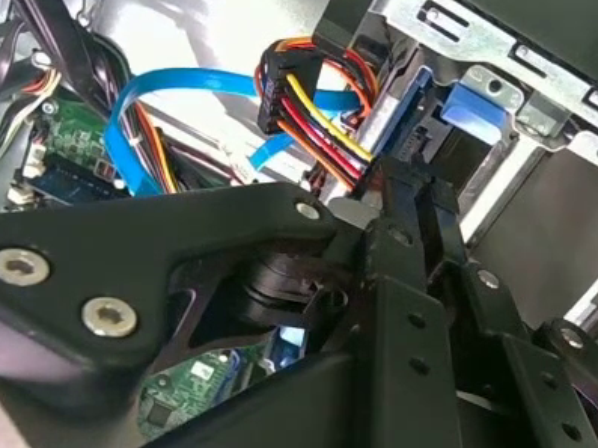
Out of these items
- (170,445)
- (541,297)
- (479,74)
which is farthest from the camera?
(541,297)

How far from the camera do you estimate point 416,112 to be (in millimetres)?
169

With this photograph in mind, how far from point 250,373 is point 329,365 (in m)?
0.283

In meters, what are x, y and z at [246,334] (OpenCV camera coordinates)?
(-0.010, 0.021, 0.117)

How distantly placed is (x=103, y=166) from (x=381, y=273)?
10.70 inches

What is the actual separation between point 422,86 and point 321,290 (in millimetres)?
81

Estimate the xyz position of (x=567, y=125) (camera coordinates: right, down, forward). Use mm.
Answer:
(74, -27, 159)

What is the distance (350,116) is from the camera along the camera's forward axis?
237 mm

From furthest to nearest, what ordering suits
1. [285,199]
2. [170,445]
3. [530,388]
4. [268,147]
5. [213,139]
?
[213,139]
[268,147]
[285,199]
[530,388]
[170,445]

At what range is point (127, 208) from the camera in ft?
0.306

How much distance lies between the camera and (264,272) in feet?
0.367

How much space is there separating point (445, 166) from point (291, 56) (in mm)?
54

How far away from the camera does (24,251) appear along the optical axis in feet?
0.257

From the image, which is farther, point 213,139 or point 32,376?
point 213,139

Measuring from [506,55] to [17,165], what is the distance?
0.309 meters

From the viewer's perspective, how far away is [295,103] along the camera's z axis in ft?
0.567

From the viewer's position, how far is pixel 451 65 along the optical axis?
160 mm

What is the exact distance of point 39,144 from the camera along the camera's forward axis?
34.8cm

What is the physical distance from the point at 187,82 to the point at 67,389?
0.145 metres

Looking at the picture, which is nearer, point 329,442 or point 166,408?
point 329,442

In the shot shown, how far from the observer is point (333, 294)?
4.56 inches

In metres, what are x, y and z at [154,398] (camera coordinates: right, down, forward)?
(-0.099, 0.121, 0.424)

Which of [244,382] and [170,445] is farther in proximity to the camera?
[244,382]
